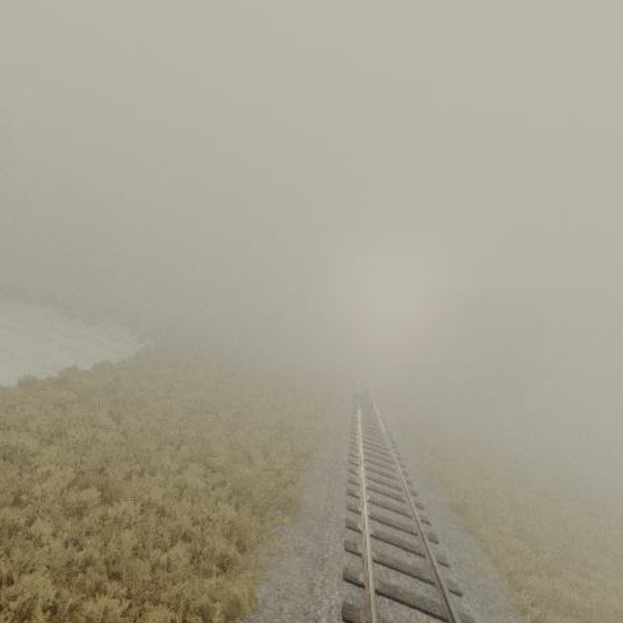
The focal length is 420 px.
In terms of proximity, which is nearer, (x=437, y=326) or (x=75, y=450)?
(x=75, y=450)

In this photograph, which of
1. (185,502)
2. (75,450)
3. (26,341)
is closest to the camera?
(185,502)

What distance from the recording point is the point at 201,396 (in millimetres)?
21466

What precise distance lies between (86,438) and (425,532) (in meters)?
9.44

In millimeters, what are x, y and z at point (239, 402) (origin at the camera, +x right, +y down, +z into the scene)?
(-3961, 4930, 23004)

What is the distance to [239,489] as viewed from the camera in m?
11.6

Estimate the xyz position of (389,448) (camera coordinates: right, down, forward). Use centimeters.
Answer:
(380, 676, 2166)

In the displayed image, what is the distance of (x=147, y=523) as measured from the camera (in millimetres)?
8196

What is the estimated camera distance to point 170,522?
8.48 metres

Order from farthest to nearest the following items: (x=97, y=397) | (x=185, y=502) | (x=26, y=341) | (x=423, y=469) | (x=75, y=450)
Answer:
(x=26, y=341) > (x=423, y=469) > (x=97, y=397) > (x=75, y=450) > (x=185, y=502)

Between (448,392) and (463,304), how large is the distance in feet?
42.0

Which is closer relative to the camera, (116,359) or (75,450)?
(75,450)

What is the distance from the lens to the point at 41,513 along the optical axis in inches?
308

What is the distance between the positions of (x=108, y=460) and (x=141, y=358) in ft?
55.7

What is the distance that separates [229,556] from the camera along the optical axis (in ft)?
28.4

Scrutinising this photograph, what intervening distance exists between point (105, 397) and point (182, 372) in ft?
34.5

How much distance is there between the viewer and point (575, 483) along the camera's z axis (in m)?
32.5

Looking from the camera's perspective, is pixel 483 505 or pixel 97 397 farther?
pixel 483 505

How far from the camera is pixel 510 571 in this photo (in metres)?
13.0
